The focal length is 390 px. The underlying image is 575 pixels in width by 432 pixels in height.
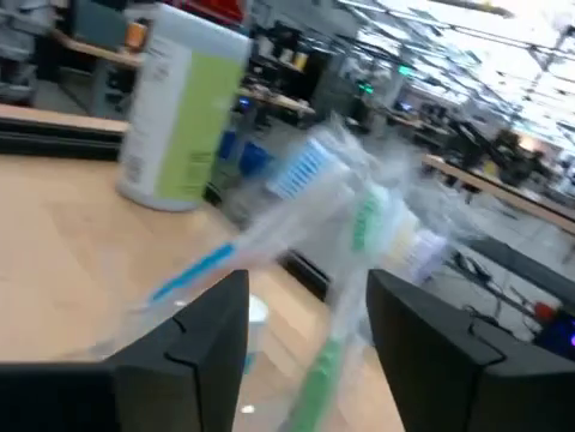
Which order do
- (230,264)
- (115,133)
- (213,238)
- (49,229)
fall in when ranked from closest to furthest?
(230,264)
(49,229)
(213,238)
(115,133)

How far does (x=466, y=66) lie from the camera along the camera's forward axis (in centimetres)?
486.6

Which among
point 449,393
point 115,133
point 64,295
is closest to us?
point 449,393

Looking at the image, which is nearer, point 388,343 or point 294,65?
point 388,343

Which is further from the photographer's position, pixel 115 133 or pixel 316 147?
pixel 115 133

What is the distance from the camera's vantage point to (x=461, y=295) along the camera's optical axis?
9.111ft

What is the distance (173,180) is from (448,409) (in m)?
0.41

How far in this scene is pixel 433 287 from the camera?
2726mm

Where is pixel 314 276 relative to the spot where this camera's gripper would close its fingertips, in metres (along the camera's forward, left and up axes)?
(0.314, -0.023, -0.047)

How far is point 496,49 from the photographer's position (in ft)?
15.24

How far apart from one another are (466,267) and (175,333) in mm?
2839

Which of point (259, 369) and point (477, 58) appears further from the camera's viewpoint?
point (477, 58)

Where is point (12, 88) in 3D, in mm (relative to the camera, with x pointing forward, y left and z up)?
(1698, 1255, 583)

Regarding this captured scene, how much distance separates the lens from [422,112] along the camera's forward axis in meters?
5.12

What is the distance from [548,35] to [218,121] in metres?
5.25

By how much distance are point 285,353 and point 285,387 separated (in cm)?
3.6

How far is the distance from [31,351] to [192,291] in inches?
4.26

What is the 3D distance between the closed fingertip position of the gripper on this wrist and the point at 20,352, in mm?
212

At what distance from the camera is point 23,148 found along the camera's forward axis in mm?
438

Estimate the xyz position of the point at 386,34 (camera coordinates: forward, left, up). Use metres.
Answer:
(5.152, -1.294, 2.388)

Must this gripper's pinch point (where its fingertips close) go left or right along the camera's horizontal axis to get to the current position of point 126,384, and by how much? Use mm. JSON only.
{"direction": "left", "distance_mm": 20}

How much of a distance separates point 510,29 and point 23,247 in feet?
18.01

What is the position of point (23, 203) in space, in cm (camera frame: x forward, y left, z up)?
(35.8, 25.3, 1.2)

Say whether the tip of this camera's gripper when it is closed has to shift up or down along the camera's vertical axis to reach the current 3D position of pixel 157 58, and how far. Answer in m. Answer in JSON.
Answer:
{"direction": "up", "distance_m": 0.180}

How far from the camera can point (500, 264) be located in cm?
229.2

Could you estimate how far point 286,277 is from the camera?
0.43 meters

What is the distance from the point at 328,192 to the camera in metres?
0.16
